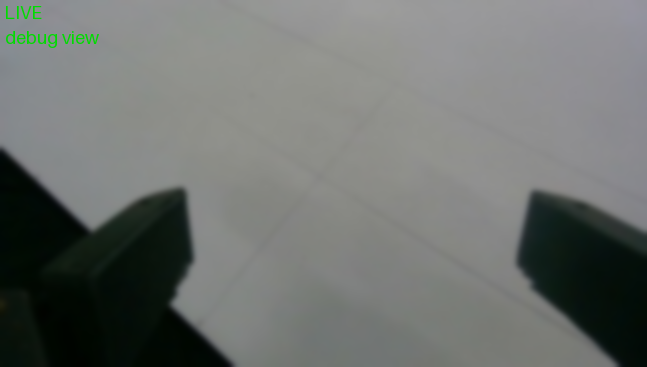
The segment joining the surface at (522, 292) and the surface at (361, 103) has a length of 15.1 centimetres.
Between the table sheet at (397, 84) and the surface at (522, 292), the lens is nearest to the surface at (522, 292).
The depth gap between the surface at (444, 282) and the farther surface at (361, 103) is 5.6 centimetres.
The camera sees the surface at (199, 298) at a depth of 18.1 centimetres.
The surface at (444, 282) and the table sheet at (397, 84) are 14.0 centimetres apart.
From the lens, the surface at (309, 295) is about 17.9 centimetres away.
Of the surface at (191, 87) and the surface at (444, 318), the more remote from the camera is the surface at (191, 87).
